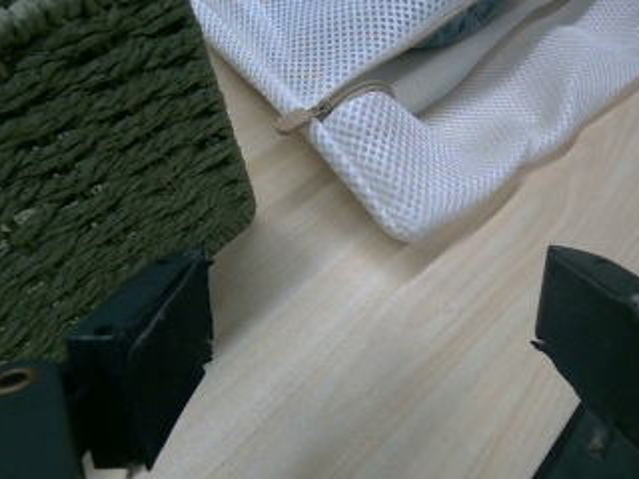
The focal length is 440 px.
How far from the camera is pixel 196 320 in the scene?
0.089m

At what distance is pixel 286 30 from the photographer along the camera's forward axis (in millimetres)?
248

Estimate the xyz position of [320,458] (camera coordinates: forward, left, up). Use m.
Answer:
(0.158, -0.001, -0.080)

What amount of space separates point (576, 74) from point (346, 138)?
15.9 centimetres

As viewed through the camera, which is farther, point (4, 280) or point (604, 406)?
point (4, 280)

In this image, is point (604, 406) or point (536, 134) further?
point (536, 134)

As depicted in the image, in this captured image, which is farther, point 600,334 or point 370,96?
point 370,96

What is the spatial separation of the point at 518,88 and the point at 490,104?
0.080 ft

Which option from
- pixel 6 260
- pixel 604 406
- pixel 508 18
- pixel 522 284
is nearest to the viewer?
pixel 604 406

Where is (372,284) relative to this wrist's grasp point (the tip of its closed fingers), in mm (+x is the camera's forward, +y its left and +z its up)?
(83, -9, -13)

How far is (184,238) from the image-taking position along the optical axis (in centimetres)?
18.5

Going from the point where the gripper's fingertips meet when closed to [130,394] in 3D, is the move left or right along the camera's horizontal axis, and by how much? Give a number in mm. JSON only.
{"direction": "left", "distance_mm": 44}

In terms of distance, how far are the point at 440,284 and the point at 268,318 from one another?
78 mm

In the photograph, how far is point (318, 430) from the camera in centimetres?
16.3

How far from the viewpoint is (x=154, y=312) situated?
0.075 m

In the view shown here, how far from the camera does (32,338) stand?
153 millimetres

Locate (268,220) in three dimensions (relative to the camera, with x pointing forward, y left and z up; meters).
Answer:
(0.218, 0.025, 0.009)

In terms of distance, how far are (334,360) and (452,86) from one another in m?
0.186

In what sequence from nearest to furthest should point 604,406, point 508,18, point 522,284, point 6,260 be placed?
point 604,406 < point 6,260 < point 522,284 < point 508,18

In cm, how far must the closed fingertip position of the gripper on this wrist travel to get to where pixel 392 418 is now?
8.1

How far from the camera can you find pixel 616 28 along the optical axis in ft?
0.935

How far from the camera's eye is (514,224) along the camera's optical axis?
0.210 metres

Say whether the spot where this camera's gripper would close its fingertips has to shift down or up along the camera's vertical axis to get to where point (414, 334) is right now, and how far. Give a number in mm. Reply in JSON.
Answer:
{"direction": "down", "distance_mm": 33}

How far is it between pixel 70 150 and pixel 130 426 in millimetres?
95

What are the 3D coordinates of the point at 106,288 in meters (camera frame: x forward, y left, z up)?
(0.166, 0.080, -0.018)

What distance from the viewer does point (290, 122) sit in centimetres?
21.1

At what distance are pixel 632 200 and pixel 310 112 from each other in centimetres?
17.1
